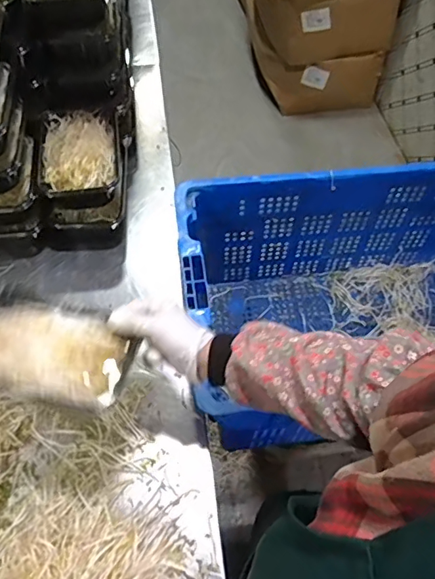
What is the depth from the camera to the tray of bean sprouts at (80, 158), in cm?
81.5
